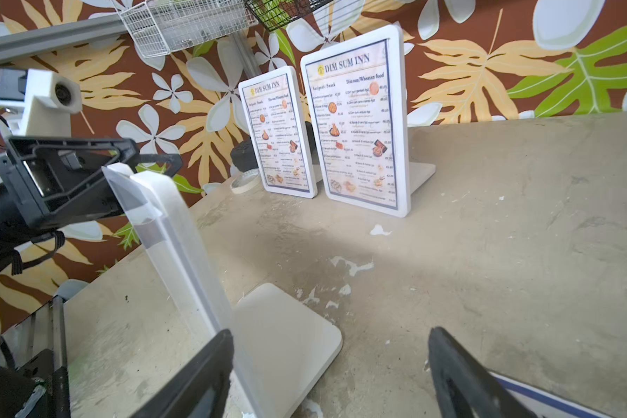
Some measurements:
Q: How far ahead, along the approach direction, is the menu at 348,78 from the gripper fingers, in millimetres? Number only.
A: 287
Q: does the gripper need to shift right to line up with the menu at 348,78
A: Yep
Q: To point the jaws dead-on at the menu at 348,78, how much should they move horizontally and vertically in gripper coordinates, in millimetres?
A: right: 22, up: 90
